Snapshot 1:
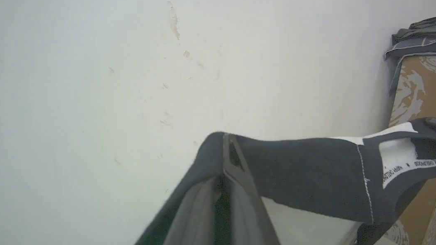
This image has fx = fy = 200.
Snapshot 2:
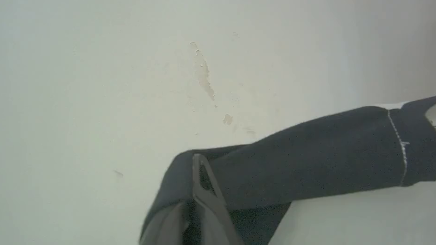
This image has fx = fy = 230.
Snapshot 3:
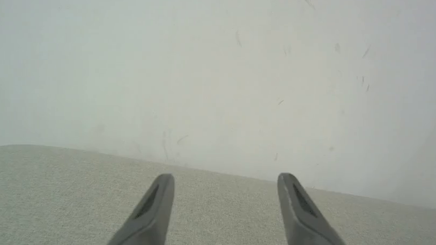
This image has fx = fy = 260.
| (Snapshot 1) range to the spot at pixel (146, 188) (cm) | 56.2 |
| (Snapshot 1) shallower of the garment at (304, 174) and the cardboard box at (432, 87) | garment |
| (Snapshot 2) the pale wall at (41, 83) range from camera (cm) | 32.0 |
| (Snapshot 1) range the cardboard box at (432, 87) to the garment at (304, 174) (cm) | 106.5 |
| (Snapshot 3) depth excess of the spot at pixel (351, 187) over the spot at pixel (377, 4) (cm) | 12.6 |
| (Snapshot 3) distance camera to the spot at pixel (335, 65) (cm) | 56.6 |
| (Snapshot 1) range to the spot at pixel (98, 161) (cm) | 50.3 |
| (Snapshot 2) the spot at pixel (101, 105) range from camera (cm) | 34.5 |
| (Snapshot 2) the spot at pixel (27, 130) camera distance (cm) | 30.7 |
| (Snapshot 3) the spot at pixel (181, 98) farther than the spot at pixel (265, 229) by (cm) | 27.9 |
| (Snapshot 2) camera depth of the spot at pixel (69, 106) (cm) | 32.9 |
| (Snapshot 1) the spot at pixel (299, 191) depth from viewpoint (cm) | 13.2 |
